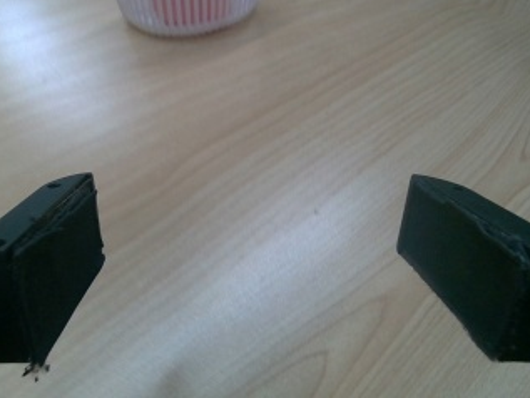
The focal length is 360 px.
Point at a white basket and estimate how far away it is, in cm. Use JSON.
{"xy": [164, 15], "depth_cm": 28.4}
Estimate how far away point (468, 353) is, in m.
0.152
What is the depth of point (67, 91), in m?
0.261
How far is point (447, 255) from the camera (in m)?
0.083
